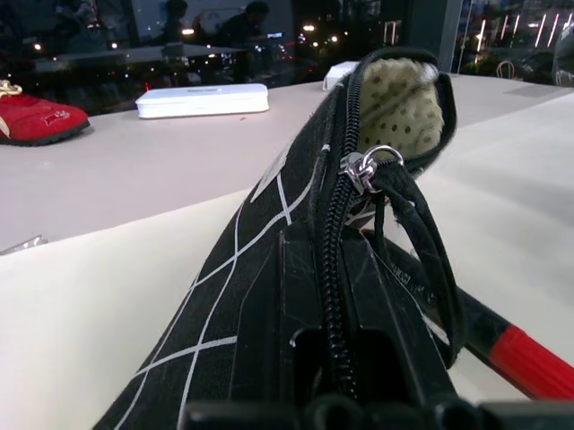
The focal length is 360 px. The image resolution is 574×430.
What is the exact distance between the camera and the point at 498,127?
0.442 meters

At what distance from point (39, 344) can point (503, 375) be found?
210mm

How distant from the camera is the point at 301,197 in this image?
0.361ft

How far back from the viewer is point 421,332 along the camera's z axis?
0.061 meters

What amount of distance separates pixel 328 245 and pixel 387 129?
0.078 metres

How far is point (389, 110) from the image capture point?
133mm

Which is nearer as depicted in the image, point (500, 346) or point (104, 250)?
point (500, 346)

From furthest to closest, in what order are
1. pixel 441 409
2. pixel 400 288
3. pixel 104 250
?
1. pixel 104 250
2. pixel 400 288
3. pixel 441 409

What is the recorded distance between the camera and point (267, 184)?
0.142 metres

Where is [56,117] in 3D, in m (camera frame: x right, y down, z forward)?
(-0.305, -0.129, 0.457)

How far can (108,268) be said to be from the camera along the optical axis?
215 mm

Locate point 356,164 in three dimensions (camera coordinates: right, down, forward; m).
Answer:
(0.018, -0.013, 0.091)

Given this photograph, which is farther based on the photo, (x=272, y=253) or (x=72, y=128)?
(x=72, y=128)

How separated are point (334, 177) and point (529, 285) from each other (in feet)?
0.540

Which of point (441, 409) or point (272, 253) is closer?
point (441, 409)

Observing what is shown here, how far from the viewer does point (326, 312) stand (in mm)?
66

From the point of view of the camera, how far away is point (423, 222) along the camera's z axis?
86 mm

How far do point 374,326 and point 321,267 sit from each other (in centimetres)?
1.7

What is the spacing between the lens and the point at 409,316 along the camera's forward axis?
6.4 cm

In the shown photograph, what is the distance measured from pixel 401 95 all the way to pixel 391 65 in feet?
0.042

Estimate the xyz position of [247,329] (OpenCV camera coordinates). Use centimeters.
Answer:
(-0.7, 2.1, 6.4)

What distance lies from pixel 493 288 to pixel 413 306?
0.506ft

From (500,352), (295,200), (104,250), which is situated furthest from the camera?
(104,250)
